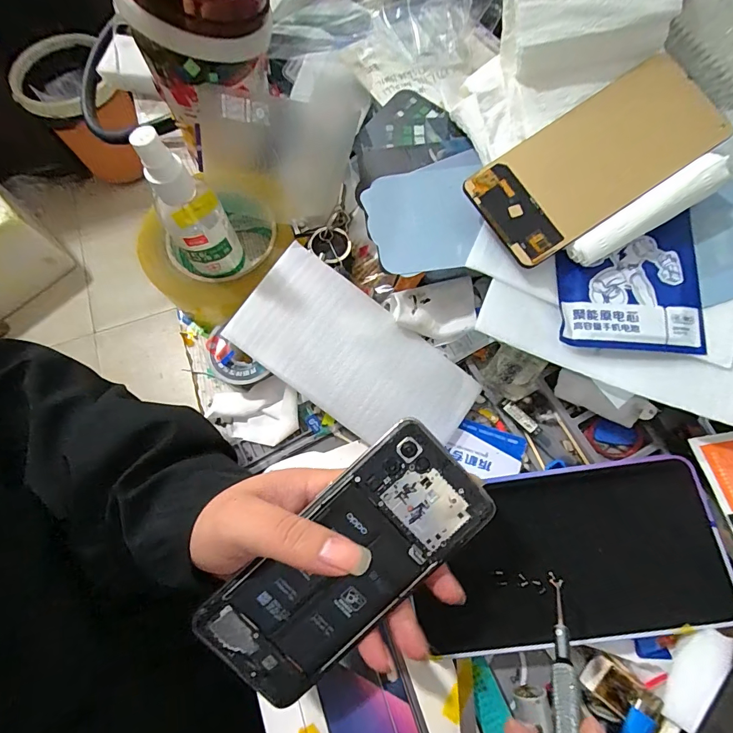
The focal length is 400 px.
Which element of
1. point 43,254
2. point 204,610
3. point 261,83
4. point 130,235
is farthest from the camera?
point 130,235

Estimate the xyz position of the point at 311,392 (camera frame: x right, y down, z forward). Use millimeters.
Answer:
(-38, 19, 267)

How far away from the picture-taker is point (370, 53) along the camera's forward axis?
325mm

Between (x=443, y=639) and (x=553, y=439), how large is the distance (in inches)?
5.98

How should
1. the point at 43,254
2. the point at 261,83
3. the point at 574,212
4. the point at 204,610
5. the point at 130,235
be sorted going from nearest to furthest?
the point at 204,610 → the point at 574,212 → the point at 261,83 → the point at 43,254 → the point at 130,235

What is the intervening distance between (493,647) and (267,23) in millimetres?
420

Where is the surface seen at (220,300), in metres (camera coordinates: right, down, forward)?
(-0.106, -0.046, 0.288)

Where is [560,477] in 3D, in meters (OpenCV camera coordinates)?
(0.124, 0.072, 0.253)

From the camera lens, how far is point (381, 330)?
28.1 centimetres

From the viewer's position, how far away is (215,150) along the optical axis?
1.026 ft

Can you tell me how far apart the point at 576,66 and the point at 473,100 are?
0.206 ft

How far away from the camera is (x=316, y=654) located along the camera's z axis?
199 mm

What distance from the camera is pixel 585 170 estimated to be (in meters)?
0.253

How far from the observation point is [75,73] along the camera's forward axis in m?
1.119

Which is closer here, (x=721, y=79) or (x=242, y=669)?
(x=242, y=669)

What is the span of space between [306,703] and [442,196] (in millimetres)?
335

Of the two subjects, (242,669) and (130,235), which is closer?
(242,669)

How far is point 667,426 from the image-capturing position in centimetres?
27.9

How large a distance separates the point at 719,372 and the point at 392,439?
0.662ft

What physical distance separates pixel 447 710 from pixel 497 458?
0.155 metres

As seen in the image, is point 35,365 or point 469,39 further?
point 469,39

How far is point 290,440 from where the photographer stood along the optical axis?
0.286 m

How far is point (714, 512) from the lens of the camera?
0.776 ft
